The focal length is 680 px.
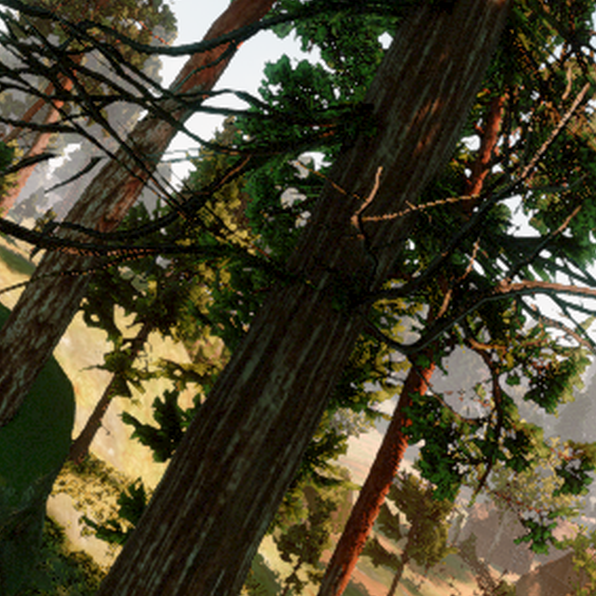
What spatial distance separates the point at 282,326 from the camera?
826cm

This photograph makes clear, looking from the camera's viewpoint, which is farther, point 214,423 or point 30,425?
point 30,425

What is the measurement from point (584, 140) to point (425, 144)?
17.1ft

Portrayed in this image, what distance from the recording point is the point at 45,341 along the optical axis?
814 inches

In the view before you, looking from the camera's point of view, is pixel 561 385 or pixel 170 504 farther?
pixel 561 385

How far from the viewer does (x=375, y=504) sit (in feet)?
52.7

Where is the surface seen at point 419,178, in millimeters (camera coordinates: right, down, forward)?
(1593, -1562, 8450)

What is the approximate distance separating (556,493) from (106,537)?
1277 cm

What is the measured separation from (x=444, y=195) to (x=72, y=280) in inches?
582

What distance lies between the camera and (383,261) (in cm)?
856

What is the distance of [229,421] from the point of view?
319 inches

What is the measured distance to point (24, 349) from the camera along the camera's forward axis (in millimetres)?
20421

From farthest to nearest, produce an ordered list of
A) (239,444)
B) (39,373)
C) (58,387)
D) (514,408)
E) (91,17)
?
(91,17) → (58,387) → (39,373) → (514,408) → (239,444)

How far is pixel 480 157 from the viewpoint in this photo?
16.4m

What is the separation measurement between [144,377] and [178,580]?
2311cm

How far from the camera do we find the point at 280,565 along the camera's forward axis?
41.1 meters

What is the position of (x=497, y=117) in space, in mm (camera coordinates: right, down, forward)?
(5169, -4677, 16523)

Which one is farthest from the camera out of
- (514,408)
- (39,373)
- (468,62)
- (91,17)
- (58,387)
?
(91,17)

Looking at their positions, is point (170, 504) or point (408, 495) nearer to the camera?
point (170, 504)

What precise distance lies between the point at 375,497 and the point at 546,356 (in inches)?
207

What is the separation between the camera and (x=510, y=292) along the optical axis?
4.77 metres

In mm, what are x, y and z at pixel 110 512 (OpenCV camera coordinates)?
(-7668, 8877, 30619)

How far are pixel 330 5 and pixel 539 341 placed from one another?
25.0 ft
